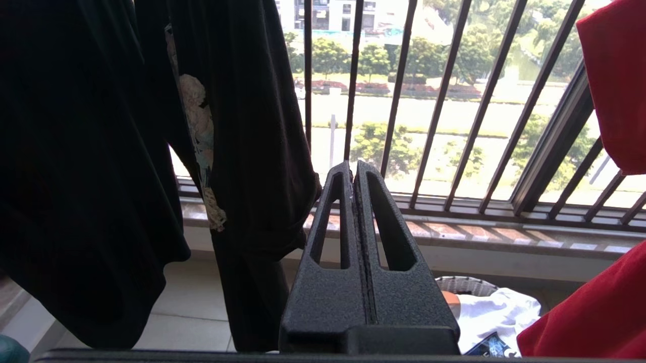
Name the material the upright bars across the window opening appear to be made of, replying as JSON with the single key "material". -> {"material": "metal"}
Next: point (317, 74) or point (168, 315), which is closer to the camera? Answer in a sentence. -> I'd say point (317, 74).
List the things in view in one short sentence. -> In view are a gripper, black and red hanging clothes, a barred railing, a basket with white cloth, trees, a road and a building.
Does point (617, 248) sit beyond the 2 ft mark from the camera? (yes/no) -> Yes
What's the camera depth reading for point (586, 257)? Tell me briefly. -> About 4.3 ft from the camera.
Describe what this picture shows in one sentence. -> A dark gripper points into a sunlit balcony area where black and red clothes hang in front of a barred railing, with trees and a road outside.
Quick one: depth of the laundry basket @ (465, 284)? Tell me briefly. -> Approximately 3.5 ft.
